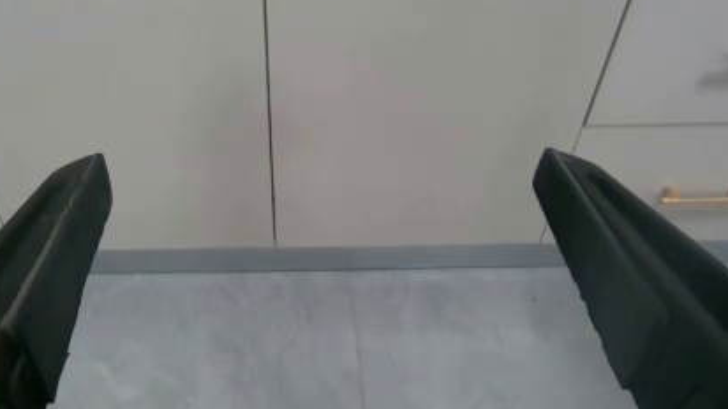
[request] Which is the closer of the two, the spot at (540, 270) or the spot at (727, 406)?
[reply] the spot at (727, 406)
[request] For this image, determine the depth of the spot at (66, 122). Report lengths in cm.
[reply] 70.2 centimeters
[request] camera distance: the spot at (594, 103) less than the spot at (258, 11)? (Y/N)
[reply] N
